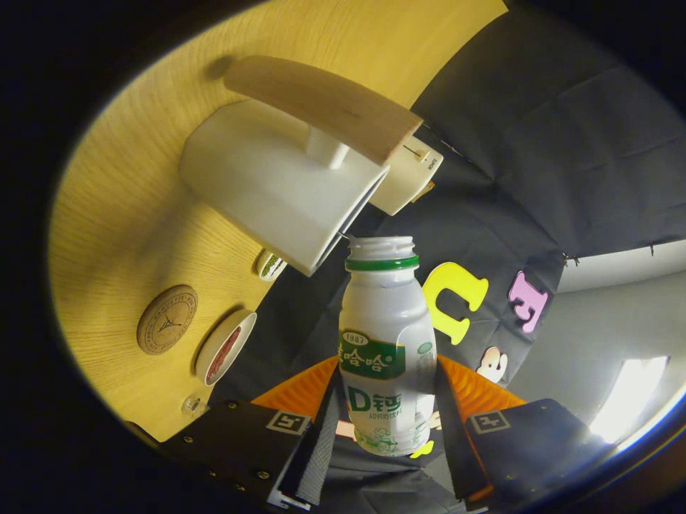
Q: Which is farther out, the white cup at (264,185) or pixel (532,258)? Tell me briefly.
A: As for the white cup at (264,185) and pixel (532,258), the farther away is pixel (532,258).
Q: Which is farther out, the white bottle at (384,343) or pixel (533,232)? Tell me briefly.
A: As for the white bottle at (384,343) and pixel (533,232), the farther away is pixel (533,232).
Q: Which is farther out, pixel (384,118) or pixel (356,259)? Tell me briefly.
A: As for pixel (384,118) and pixel (356,259), the farther away is pixel (356,259).
